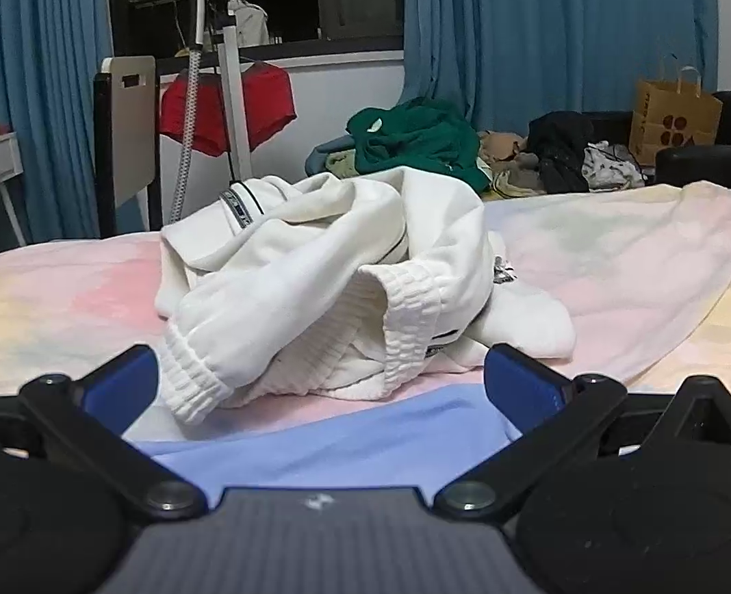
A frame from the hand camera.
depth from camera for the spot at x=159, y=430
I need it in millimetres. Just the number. 366
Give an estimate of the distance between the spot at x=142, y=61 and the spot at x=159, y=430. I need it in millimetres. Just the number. 1132
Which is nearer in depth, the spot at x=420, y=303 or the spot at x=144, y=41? spot at x=420, y=303
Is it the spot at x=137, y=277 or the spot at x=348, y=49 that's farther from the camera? spot at x=348, y=49
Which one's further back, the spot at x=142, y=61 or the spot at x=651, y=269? spot at x=142, y=61
